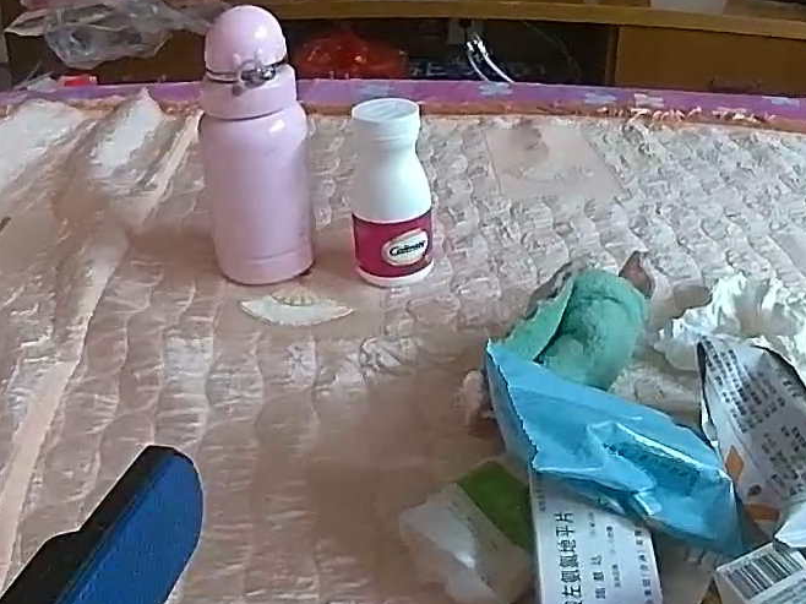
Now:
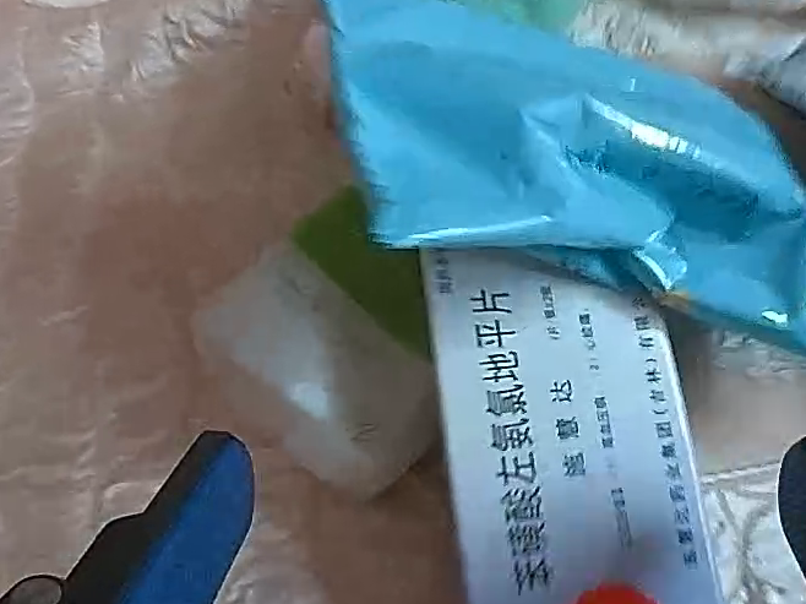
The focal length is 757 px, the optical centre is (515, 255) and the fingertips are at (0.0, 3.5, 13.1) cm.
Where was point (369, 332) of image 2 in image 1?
[496, 536]
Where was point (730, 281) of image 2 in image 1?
[682, 514]
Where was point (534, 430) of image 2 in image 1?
[581, 575]
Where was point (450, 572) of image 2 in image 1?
out of view
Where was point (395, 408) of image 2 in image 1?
[507, 573]
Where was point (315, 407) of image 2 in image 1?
[468, 563]
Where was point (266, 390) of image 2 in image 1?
[442, 553]
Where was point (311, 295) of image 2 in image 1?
[466, 514]
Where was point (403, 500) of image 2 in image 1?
out of view
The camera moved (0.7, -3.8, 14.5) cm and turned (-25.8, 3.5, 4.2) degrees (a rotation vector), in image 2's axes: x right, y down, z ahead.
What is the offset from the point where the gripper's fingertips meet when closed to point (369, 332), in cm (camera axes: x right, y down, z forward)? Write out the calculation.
Same point in image 1: (496, 536)
Lens distortion: too large to triangulate
Depth ≈ 14.9 cm
Right of the camera = (x - centre x) × depth / focal length = (369 - 515) × 14.9 / 757 = -2.9 cm
Down from the camera = (y - centre y) × depth / focal length = (332 - 255) × 14.9 / 757 = 1.5 cm
Offset = (right, down, depth) - fingertips = (-2.9, 1.5, 14.9) - (0.0, 3.5, 13.1) = (-2.9, -2.0, 1.8) cm
Would closing now pinch that exact spot? no
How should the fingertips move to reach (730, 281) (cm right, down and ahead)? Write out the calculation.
Same point in image 1: (682, 514)
Lens distortion: too large to triangulate
Depth ≈ 14.1 cm
Right of the camera = (x - centre x) × depth / focal length = (730 - 515) × 14.1 / 757 = 4.0 cm
Down from the camera = (y - centre y) × depth / focal length = (281 - 255) × 14.1 / 757 = 0.5 cm
Offset = (right, down, depth) - fingertips = (4.0, 0.5, 14.1) - (0.0, 3.5, 13.1) = (4.0, -3.0, 1.0) cm
Would closing now pinch that exact spot? no
